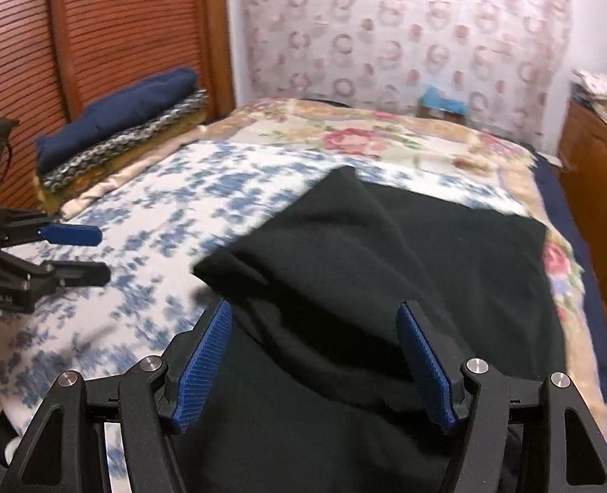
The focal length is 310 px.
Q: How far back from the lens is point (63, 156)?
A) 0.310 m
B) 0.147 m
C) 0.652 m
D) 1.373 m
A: A
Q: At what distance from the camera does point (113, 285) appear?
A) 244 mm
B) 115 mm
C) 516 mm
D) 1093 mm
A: A
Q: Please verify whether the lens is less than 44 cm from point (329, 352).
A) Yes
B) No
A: A
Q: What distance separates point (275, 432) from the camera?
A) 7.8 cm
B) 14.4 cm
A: B
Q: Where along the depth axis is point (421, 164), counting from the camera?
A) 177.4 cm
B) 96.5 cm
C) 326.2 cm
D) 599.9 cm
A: B
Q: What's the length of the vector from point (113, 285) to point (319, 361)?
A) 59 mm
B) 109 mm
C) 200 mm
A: C
